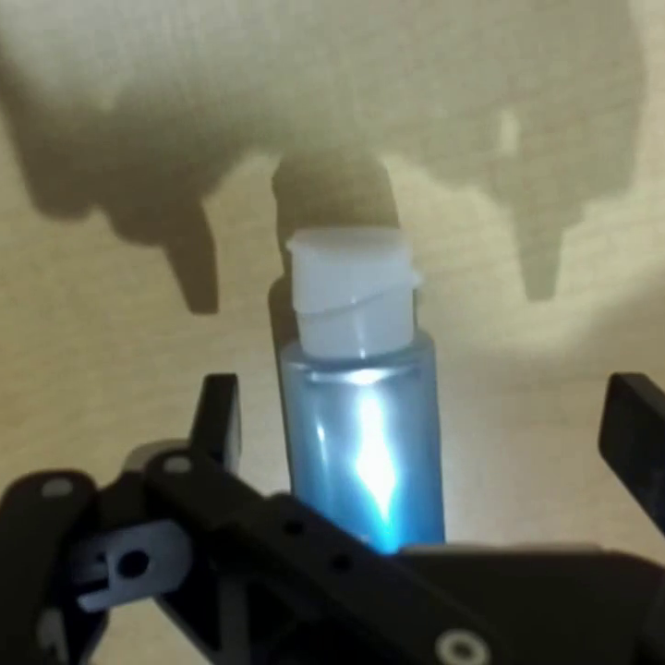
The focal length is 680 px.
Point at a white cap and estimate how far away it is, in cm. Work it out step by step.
Location: (354, 275)
Opposite edges: (293, 297), (417, 285)
Size in pixels = sqrt((417 - 293)^2 + (297 - 285)^2) = 125 px
Physical size ≈ 3.2 cm
Depth = focal length * physical size / size in pixels = 680 * 3.2 / 125 = 17.4 cm
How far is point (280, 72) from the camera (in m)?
0.172
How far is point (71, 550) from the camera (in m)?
0.096
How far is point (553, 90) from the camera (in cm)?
17.7
